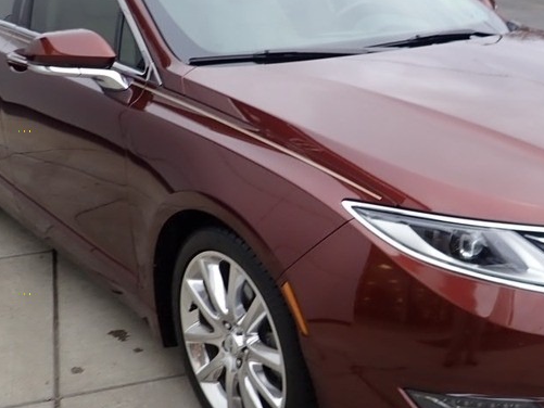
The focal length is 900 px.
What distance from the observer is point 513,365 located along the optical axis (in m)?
2.09

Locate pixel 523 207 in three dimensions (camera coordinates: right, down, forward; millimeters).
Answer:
(607, 10, 2130)

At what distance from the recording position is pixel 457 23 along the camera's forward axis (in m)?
3.61

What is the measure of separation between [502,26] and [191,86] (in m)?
1.54

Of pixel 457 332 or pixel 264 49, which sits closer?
pixel 457 332

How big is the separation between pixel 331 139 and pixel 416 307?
0.54 metres

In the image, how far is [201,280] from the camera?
9.37ft

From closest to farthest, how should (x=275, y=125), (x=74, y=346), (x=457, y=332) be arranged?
(x=457, y=332) < (x=275, y=125) < (x=74, y=346)

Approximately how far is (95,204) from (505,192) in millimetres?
1753

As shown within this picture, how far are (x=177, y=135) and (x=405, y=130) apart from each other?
2.49 ft

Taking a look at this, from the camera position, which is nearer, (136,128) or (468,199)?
(468,199)

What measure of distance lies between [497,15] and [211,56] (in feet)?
4.98

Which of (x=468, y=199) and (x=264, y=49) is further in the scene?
(x=264, y=49)

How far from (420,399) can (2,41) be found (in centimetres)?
276

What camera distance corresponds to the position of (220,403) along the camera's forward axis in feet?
9.51

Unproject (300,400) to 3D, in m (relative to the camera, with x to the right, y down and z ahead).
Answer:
(0.08, 0.53, 2.47)

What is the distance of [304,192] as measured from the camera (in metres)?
2.34

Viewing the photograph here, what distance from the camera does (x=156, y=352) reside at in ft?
11.7

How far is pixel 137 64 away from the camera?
10.3ft

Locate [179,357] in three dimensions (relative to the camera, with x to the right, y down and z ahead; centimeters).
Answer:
(-35, 58, 352)

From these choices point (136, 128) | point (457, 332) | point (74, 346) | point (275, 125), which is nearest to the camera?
point (457, 332)

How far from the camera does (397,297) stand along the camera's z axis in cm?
214

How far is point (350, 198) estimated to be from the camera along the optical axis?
225 centimetres
